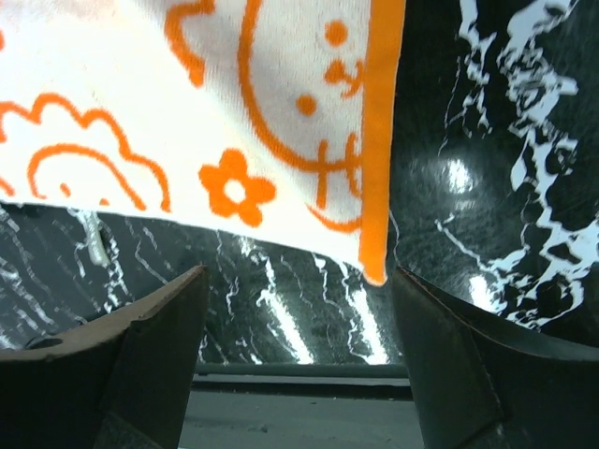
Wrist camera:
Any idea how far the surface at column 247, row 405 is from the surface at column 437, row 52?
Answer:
It's about 35.2 cm.
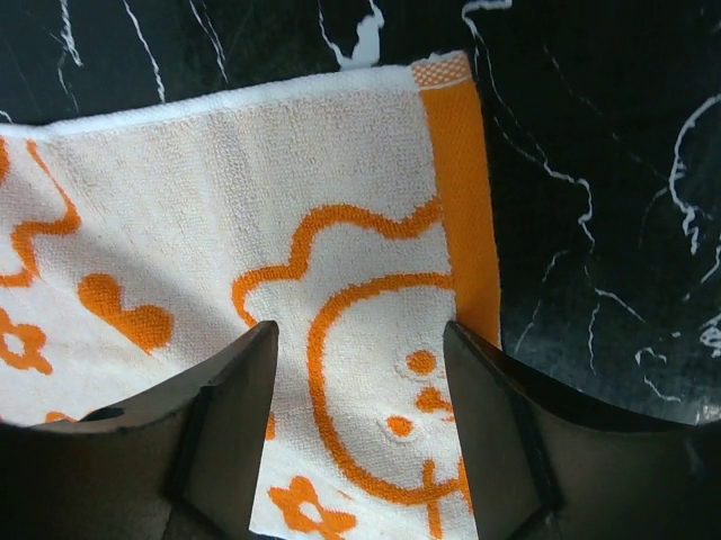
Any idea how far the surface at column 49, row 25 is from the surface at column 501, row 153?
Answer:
It's about 15.0 cm.
